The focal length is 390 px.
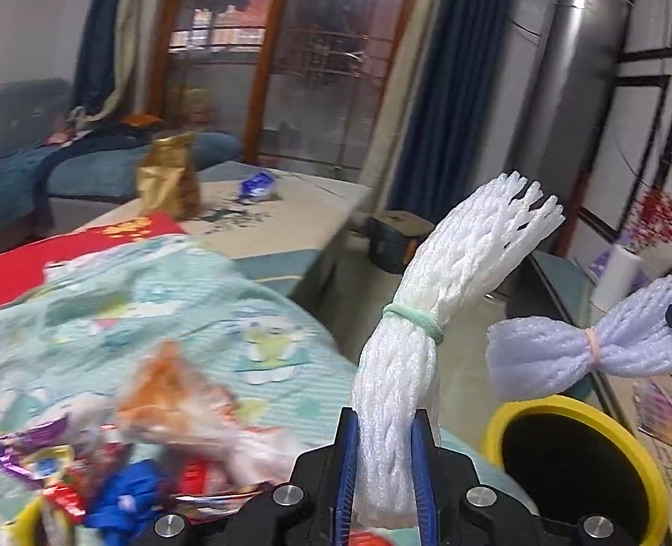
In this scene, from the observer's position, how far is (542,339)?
20.0 cm

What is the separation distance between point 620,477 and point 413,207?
5.975 feet

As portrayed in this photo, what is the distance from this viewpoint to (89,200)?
1509mm

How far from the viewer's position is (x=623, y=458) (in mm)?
370

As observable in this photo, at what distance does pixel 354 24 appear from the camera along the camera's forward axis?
2.069 m

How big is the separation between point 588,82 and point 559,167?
46.9 cm

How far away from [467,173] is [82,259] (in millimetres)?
1898

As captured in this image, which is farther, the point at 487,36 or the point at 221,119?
the point at 221,119

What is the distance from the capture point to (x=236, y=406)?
0.300 meters

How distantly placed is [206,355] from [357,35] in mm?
2366

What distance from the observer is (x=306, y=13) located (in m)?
2.083

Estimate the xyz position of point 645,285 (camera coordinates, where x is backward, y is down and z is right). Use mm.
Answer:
(-930, 3, 961)

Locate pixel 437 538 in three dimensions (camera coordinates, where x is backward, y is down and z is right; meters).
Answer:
(-0.058, 0.050, 0.018)

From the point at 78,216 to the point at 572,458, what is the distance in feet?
6.599

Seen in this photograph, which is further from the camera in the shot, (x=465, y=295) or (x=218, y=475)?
(x=218, y=475)

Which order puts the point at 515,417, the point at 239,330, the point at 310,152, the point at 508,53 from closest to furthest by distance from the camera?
the point at 239,330, the point at 515,417, the point at 508,53, the point at 310,152

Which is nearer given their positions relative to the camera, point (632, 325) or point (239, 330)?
point (632, 325)

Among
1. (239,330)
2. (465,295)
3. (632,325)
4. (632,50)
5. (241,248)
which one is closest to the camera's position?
(465,295)

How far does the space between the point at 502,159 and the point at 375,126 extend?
72.2 centimetres

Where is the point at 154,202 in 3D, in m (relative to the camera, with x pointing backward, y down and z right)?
(-0.955, -0.202, -0.492)

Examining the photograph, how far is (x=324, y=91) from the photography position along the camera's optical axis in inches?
89.35

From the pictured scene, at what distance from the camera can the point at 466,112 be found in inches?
71.73

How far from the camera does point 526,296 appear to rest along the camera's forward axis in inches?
47.60
